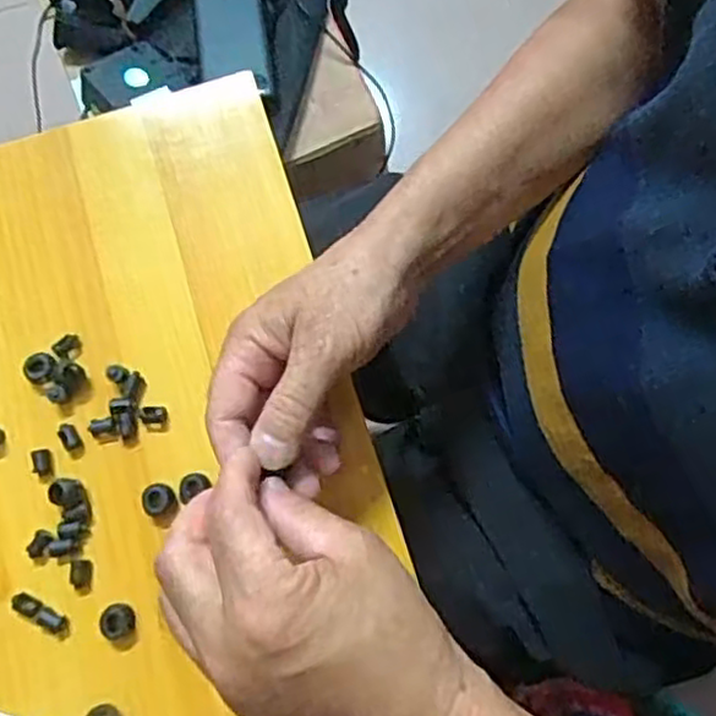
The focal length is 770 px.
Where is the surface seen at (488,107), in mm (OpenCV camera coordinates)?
(69, -133, 391)

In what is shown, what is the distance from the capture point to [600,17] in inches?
15.57

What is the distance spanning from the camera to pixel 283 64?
76.8cm

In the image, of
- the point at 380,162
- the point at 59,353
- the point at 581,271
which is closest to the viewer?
the point at 581,271

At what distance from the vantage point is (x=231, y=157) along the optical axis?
47.5 centimetres

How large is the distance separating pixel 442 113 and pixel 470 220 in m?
0.627

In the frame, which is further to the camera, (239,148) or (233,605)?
(239,148)

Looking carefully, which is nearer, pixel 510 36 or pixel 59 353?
pixel 59 353

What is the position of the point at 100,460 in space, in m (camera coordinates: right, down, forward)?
(-0.143, 0.056, 0.446)

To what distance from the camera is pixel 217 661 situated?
29.4 centimetres

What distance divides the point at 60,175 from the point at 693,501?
1.280 feet

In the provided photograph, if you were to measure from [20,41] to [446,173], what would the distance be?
1055 mm

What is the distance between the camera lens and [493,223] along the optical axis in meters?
0.405

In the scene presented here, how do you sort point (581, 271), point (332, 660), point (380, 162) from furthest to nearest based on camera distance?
1. point (380, 162)
2. point (581, 271)
3. point (332, 660)

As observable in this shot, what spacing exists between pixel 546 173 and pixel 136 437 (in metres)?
0.272

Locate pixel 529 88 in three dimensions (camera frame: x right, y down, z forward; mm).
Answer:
(92, -144, 393)

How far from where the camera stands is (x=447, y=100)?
958mm

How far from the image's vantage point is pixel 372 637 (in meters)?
0.294

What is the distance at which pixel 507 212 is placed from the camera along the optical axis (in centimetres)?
40.6

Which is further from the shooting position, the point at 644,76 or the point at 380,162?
the point at 380,162

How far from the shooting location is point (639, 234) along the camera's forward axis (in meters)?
0.321

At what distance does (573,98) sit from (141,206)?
26.0 centimetres

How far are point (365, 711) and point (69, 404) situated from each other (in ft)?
0.816
